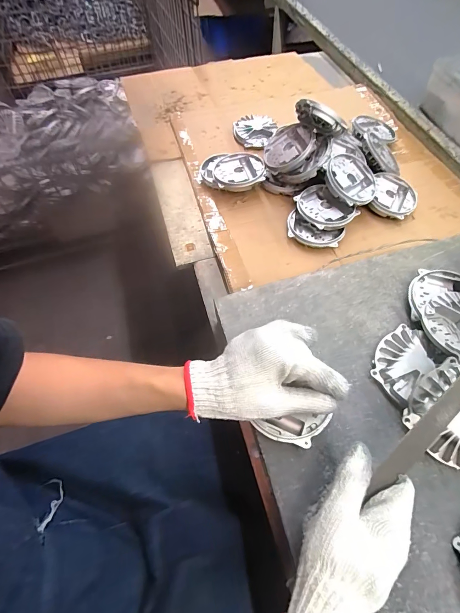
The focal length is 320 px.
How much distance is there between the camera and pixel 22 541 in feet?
0.86

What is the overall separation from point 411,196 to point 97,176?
118.8cm

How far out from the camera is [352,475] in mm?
289

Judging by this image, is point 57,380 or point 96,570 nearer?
point 57,380

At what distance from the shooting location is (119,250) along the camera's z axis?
1.52 meters

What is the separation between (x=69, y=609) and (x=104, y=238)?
1360 mm

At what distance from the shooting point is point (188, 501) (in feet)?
1.40

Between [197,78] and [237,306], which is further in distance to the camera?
[197,78]

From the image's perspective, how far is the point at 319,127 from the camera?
1.991 feet

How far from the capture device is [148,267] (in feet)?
5.13

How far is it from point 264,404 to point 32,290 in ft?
4.98

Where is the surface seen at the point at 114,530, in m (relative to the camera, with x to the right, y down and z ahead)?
(-0.145, 0.282, 0.420)

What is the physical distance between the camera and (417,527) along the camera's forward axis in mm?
329

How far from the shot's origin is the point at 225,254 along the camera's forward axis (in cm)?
59.4

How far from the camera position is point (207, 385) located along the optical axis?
329 mm

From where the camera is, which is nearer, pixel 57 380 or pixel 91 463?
pixel 57 380

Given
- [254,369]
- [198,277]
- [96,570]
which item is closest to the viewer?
[254,369]

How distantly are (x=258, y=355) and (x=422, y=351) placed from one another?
0.764 feet

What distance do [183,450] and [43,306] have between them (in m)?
1.30

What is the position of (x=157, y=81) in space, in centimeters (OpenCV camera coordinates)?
(-22.4, -70.6, 99.6)

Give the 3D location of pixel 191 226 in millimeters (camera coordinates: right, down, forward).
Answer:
(-77, -165, 658)

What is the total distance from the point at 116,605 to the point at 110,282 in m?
1.34

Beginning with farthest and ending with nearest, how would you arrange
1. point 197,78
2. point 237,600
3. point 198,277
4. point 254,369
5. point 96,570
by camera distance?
point 197,78 > point 198,277 > point 237,600 > point 96,570 > point 254,369
